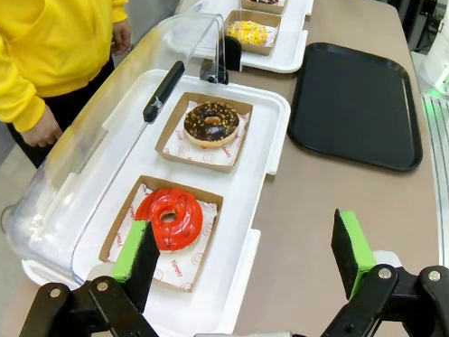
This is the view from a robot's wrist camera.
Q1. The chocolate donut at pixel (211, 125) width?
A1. about 93 mm

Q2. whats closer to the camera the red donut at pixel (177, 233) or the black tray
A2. the red donut

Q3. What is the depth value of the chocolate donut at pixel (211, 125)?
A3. about 543 mm

